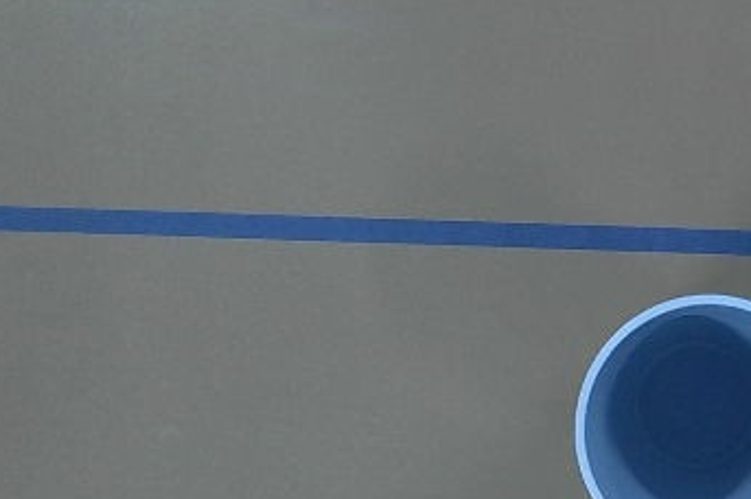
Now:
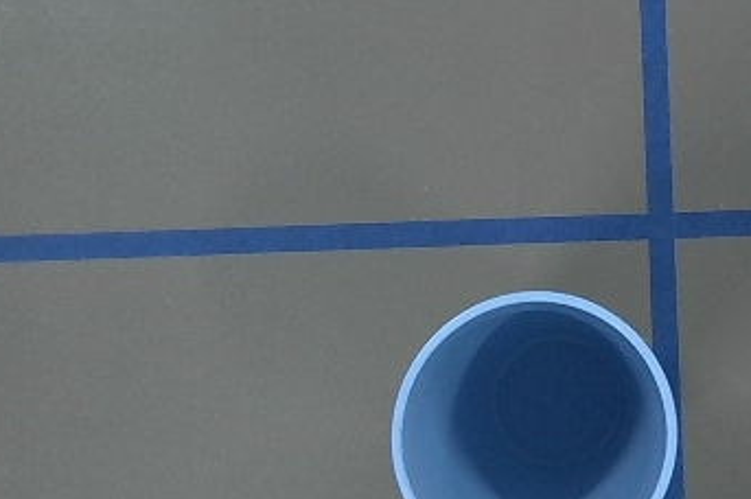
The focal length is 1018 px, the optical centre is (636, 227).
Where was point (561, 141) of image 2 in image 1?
[715, 157]
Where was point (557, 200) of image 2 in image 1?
[707, 213]
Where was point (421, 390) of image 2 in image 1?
[599, 382]
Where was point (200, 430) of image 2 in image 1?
[358, 407]
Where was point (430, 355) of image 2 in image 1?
[613, 349]
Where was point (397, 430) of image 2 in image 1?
[581, 417]
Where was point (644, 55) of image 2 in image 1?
out of view
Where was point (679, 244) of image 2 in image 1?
out of view
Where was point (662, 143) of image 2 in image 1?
out of view
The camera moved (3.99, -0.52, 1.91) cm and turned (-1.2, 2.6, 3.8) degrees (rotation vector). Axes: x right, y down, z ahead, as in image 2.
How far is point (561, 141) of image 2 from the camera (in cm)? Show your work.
Same point in image 1: (715, 157)
Lens distortion: small
Corrected for the turn = (715, 157) rotated by (1.2, -2.6, -3.8) degrees = (663, 132)
Disparity in x = 663 − 561 = 102 px
Pixels from centre = 663 − 636 = 27 px
Depth = (focal length × move right − pixels from centre × move ahead) / disparity = (1018 × 3.99 − 27 × 1.91) / 102 = (4061.82 − 51.57) / 102 = 4010.25 / 102 = 39.3 cm
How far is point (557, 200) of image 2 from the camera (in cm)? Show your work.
Same point in image 1: (707, 213)
Lens distortion: small
Corrected for the turn = (707, 213) rotated by (1.2, -2.6, -3.8) degrees = (659, 189)
Disparity in x = 659 − 557 = 102 px
Pixels from centre = 659 − 636 = 23 px
Depth = (focal length × move right − pixels from centre × move ahead) / disparity = (1018 × 3.99 − 23 × 1.91) / 102 = (4061.82 − 43.93) / 102 = 4017.89 / 102 = 39.4 cm
